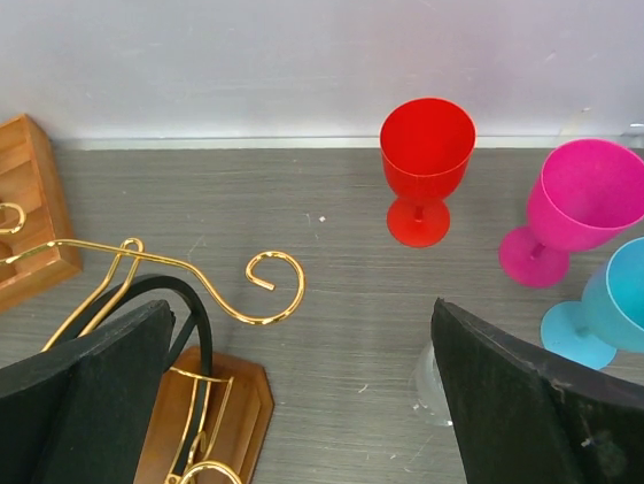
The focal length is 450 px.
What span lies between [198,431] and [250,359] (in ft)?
0.310

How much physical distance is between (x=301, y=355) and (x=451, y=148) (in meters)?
0.269

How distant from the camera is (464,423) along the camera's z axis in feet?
0.389

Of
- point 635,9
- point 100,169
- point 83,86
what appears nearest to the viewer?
point 635,9

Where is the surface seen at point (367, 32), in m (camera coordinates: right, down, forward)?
(0.047, -0.215, 0.472)

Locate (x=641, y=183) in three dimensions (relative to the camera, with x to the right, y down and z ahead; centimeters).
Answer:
(25.7, -4.7, 37.1)

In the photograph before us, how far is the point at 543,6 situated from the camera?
1.416 ft

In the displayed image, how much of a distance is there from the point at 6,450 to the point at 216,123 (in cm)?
60.1

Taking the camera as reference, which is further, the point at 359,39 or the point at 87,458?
the point at 359,39

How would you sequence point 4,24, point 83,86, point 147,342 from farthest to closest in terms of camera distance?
1. point 83,86
2. point 4,24
3. point 147,342

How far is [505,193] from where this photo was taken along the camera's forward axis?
0.554m

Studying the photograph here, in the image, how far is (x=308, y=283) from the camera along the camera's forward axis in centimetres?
53.7

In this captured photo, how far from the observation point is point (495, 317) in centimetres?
49.6

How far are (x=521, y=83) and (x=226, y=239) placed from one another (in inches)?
15.44

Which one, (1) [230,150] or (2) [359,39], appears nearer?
(2) [359,39]

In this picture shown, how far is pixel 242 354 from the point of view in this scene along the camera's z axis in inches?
20.10

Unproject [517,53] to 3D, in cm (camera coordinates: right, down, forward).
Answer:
(20.4, -19.6, 48.1)

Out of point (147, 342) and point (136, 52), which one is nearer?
point (147, 342)

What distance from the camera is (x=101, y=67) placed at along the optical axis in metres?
0.547

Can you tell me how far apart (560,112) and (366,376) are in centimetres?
39.1

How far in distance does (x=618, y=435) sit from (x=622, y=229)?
0.345 metres

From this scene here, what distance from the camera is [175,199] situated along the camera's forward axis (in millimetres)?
607

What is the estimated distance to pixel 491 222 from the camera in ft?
1.775
